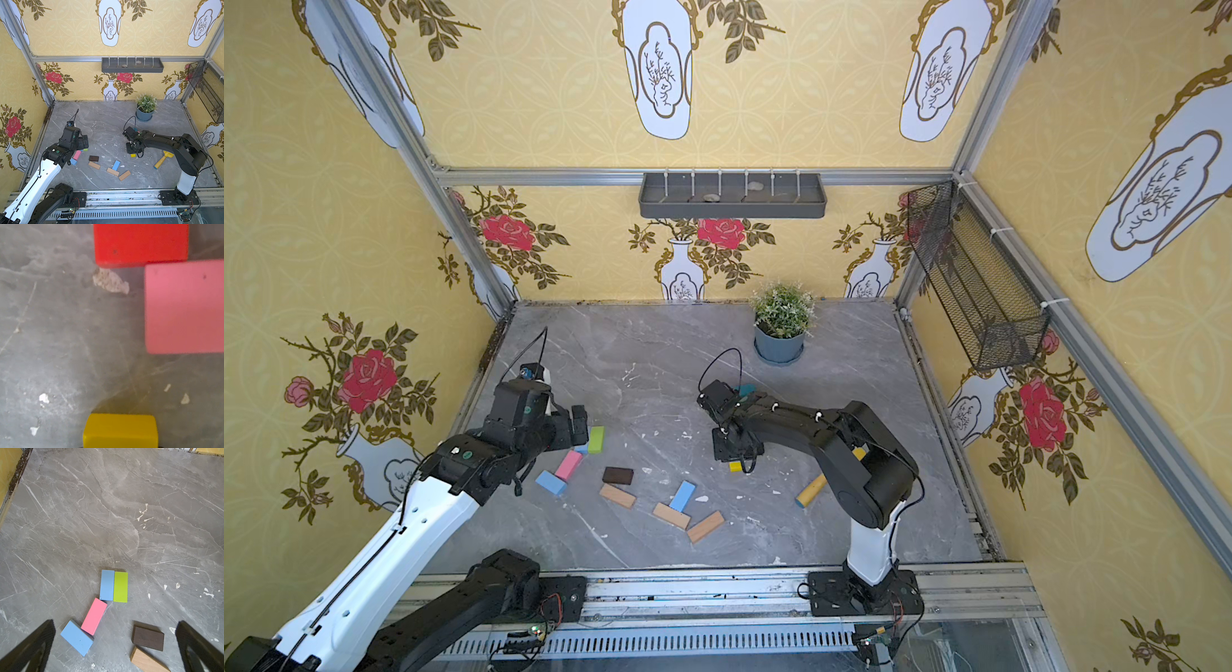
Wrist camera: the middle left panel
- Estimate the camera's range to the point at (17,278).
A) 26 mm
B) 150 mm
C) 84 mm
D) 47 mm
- C
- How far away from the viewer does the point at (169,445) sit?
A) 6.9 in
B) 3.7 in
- B
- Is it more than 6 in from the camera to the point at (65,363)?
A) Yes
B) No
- B
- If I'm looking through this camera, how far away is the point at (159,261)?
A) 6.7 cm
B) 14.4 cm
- A
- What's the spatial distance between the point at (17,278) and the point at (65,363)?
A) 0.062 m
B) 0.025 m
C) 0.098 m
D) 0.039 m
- D
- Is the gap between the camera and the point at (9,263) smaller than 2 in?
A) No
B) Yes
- A
